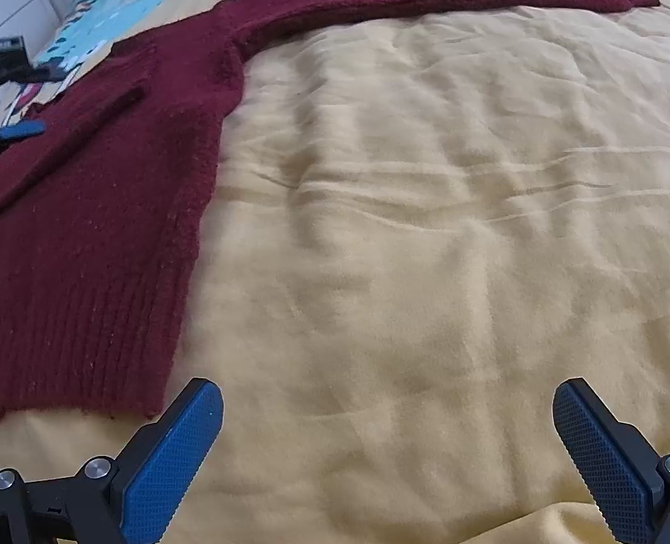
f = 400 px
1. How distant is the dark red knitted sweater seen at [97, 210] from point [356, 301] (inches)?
8.1
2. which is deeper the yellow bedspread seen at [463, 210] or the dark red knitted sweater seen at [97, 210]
dark red knitted sweater
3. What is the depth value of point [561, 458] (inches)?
4.9
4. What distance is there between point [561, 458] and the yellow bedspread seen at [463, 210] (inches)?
4.9
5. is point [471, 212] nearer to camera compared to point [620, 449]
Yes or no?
no
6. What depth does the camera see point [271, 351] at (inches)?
6.9
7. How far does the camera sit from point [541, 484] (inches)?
4.8
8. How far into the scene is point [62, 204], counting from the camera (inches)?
10.9
